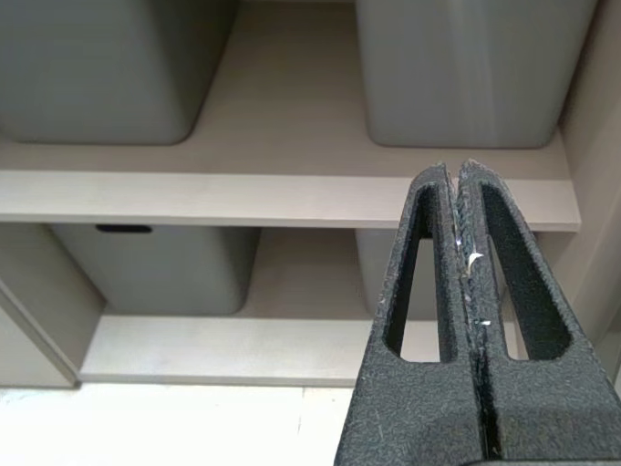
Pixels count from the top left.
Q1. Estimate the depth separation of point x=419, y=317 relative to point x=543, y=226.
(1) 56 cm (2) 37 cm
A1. (2)

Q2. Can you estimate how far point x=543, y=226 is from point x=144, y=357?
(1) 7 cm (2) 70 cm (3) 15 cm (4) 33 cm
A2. (2)

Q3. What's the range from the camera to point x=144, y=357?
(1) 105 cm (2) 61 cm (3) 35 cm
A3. (1)

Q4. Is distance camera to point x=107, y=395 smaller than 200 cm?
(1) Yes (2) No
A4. (1)

